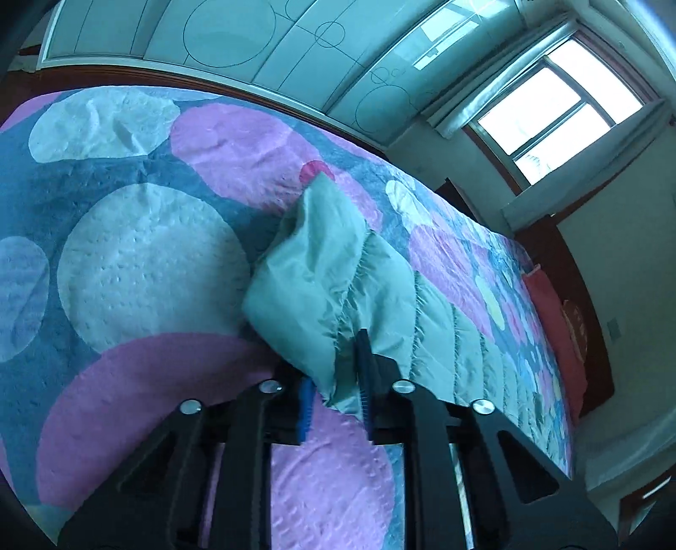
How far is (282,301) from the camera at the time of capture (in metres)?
0.105

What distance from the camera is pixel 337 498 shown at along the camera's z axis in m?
0.092

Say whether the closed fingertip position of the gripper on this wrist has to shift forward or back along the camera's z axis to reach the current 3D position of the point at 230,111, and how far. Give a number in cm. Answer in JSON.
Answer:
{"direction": "forward", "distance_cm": 5.2}

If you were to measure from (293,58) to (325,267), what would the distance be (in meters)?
1.739

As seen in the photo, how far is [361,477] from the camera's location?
106 millimetres

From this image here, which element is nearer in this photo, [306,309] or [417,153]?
[306,309]

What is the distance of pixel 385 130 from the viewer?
2.075 m

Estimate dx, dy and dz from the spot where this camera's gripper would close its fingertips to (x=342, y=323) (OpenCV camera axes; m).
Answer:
(0.002, -0.011, -0.009)

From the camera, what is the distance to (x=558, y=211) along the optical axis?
4.371ft

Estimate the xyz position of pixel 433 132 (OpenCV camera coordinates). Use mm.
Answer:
(840, -1249, 1952)

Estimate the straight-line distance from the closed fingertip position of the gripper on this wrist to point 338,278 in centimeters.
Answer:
3.3

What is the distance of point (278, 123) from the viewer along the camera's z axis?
8.60 inches

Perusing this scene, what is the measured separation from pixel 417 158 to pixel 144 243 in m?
2.369

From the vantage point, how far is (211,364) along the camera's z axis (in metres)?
0.096

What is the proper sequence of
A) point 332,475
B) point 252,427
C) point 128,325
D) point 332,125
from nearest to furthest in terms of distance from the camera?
point 252,427, point 128,325, point 332,475, point 332,125

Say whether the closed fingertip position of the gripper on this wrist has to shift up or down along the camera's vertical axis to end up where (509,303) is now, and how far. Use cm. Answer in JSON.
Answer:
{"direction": "down", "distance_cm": 4.1}

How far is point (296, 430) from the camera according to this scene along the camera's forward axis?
6.5 centimetres

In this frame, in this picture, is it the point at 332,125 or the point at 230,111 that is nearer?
the point at 230,111

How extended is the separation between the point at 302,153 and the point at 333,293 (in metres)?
0.151

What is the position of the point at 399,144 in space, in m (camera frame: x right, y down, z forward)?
(0.571, -1.223, 2.202)

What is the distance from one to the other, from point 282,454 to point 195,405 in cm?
5.2

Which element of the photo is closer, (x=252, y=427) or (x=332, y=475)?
(x=252, y=427)

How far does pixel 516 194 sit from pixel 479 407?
6.814 ft

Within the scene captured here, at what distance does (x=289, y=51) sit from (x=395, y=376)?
5.846 feet

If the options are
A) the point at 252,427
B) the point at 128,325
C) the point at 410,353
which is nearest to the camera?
the point at 252,427

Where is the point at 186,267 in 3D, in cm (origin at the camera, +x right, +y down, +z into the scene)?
(-7.2, -0.3, 10.9)

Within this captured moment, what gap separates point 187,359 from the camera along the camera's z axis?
0.090 m
